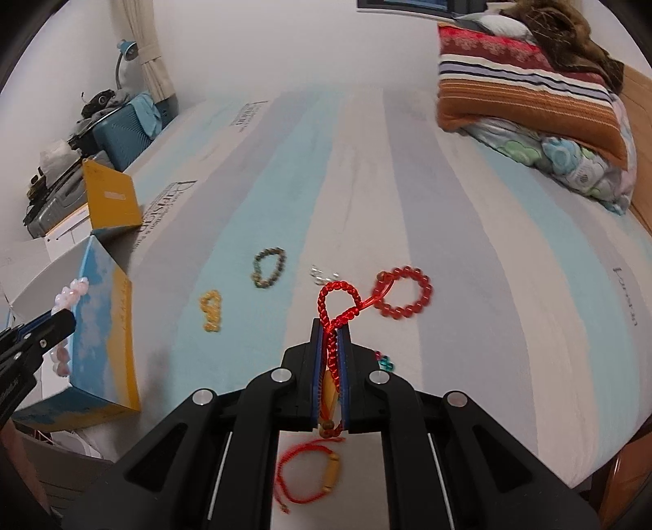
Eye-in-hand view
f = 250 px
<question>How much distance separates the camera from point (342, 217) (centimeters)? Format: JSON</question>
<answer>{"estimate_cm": 40.3}</answer>
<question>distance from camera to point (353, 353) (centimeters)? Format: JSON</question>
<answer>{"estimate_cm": 9.3}</answer>
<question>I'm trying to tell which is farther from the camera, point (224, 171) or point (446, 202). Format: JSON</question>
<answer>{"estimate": "point (224, 171)"}</answer>
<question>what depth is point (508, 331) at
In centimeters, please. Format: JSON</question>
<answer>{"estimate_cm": 25.4}</answer>
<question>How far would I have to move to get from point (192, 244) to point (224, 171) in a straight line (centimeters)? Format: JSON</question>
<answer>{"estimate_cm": 26.7}</answer>
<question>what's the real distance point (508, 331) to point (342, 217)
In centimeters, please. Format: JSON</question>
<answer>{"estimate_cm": 30.2}</answer>
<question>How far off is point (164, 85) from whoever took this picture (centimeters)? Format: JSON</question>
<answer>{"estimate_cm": 78.3}</answer>
